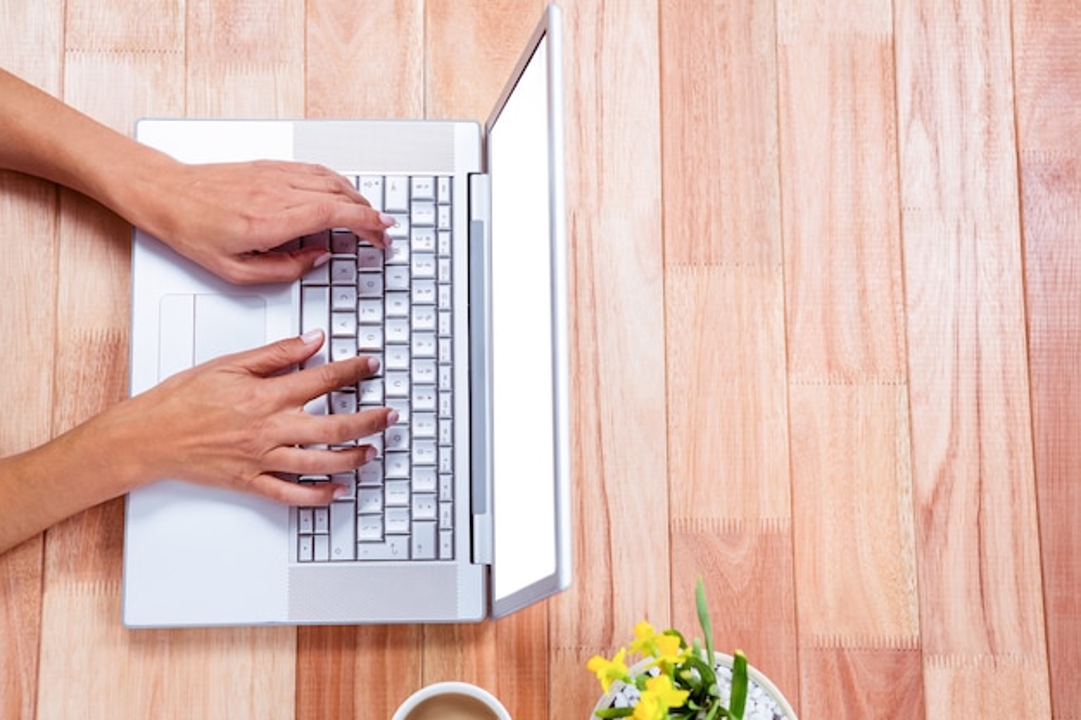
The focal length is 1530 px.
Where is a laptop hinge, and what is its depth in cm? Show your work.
Position in the image: (480, 368)
Endpoints: (480, 175), (480, 562)
Apparent size = 562 - 175 = 387 px
Physical size ≈ 26.6 cm
Depth = focal length * physical size / apparent size = 1530 * 26.6 / 387 = 105.2 cm
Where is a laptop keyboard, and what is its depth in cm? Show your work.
Position in the image: (406, 380)
Endpoints: (382, 556), (396, 176)
Apparent size = sqrt((396 - 382)^2 + (556 - 176)^2) = 380 px
Physical size ≈ 26.1 cm
Depth = focal length * physical size / apparent size = 1530 * 26.1 / 380 = 105.1 cm
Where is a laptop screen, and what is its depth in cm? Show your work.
Position in the image: (529, 339)
Endpoints: (524, 603), (549, 33)
Apparent size = sqrt((549 - 524)^2 + (603 - 33)^2) = 571 px
Physical size ≈ 35.5 cm
Depth = focal length * physical size / apparent size = 1530 * 35.5 / 571 = 95.1 cm
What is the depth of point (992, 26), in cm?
115.2
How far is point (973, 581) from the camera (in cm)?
111.0
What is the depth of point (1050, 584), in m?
1.11
